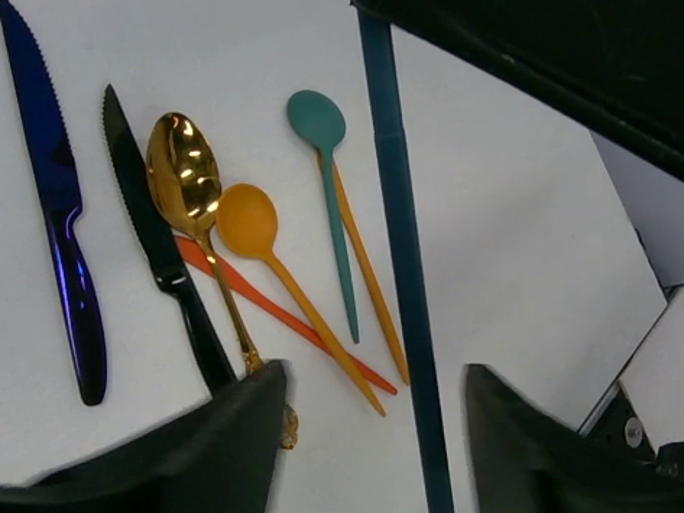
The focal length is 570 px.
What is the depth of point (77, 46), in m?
0.304
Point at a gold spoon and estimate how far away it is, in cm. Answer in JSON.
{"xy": [185, 185], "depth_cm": 30.7}
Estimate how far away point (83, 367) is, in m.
0.284
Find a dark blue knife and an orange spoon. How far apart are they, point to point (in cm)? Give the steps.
Dark blue knife: at (41, 113), depth ≈ 28.7 cm
Orange spoon: at (246, 214), depth ≈ 33.8 cm
Gap in the image plane ≈ 10.3 cm
Depth gap = 33.8 - 28.7 = 5.1 cm
Distance = sqrt(gap in the image plane^2 + depth gap^2) = sqrt(10.3^2 + 5.1^2) = 11.5 cm
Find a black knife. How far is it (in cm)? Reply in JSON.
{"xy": [172, 278], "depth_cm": 31.5}
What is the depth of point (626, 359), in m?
0.570
